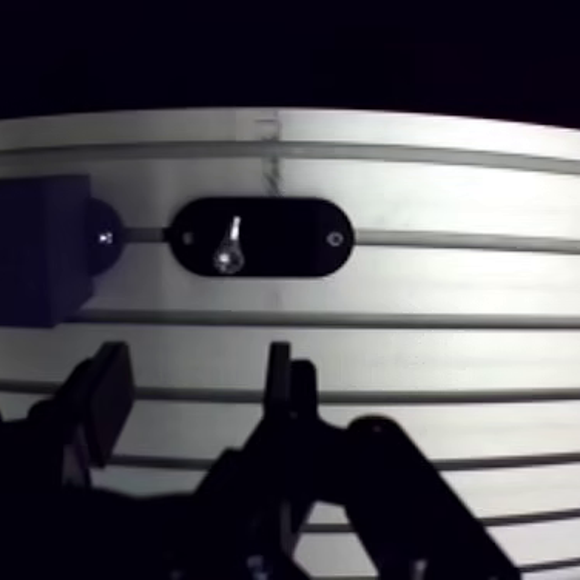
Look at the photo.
Is the black oval holder plate at x=296, y=241 more than 11 cm wide, edge to edge?
A. No
B. Yes
-> A
The dark blue block at x=13, y=281 or the black oval holder plate at x=296, y=241, which one's closer?
A. the dark blue block
B. the black oval holder plate
-> A
What's the real length of the black oval holder plate at x=296, y=241, longest dimension?
A. 3 cm
B. 5 cm
C. 11 cm
D. 1 cm
-> C
